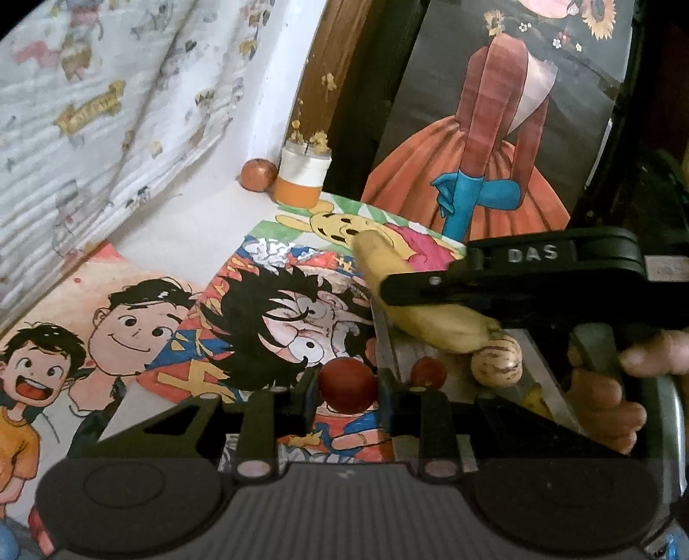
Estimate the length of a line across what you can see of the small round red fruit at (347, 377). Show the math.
Physical size ~ 2.7 cm
Opposite edges: (346, 357), (349, 414)
Size in the image = sqrt((349 - 346)**2 + (414 - 357)**2) = 57 px
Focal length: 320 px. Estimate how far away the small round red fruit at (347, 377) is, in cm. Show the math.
Distance = focal length * physical size / size in the image = 320 * 2.7 / 57 = 15.2 cm
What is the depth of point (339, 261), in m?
0.39
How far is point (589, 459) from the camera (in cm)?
5.0
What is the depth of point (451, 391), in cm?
26.4
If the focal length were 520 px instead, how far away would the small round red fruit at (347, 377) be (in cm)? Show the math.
Distance = focal length * physical size / size in the image = 520 * 2.7 / 57 = 24.6 cm
